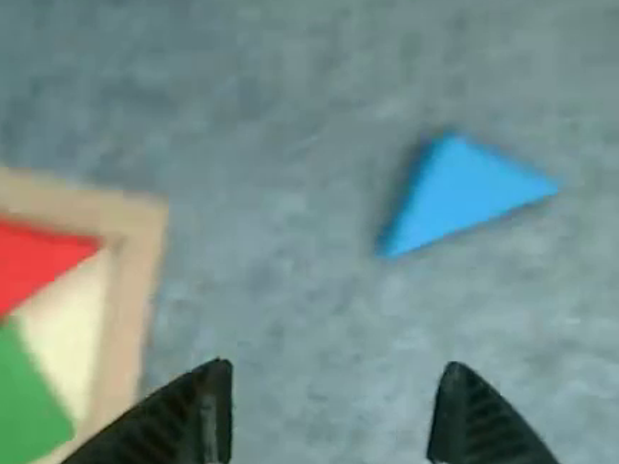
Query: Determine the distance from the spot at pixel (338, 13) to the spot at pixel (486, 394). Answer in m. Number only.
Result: 0.101
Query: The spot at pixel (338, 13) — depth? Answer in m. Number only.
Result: 0.164
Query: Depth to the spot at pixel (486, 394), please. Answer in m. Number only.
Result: 0.110
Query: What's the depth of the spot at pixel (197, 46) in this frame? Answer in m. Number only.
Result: 0.164
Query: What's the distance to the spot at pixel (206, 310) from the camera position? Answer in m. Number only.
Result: 0.174
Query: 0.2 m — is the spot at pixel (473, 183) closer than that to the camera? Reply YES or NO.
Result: YES.
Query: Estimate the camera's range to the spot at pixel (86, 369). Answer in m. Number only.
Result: 0.173
